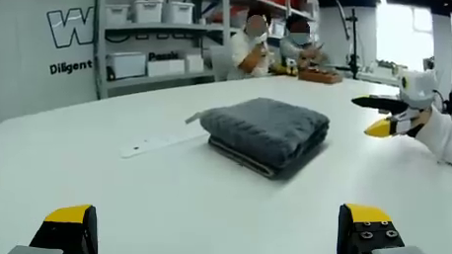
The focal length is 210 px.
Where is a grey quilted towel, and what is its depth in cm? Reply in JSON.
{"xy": [273, 131], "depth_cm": 27.9}
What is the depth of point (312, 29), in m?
4.316
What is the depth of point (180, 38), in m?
2.798
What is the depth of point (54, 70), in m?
1.829
